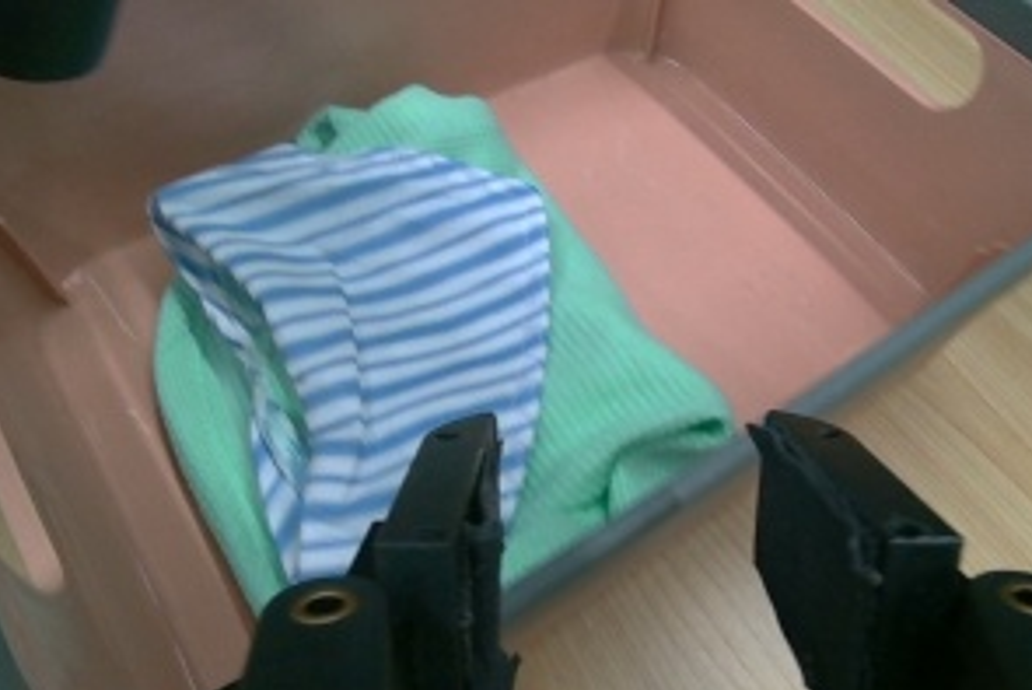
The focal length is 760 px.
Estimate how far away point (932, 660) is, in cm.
7.3
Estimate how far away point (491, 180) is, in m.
0.23
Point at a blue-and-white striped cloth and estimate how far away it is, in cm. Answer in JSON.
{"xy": [362, 260], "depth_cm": 22.0}
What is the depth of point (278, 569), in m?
0.19
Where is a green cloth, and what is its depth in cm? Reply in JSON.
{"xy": [634, 415], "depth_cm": 19.1}
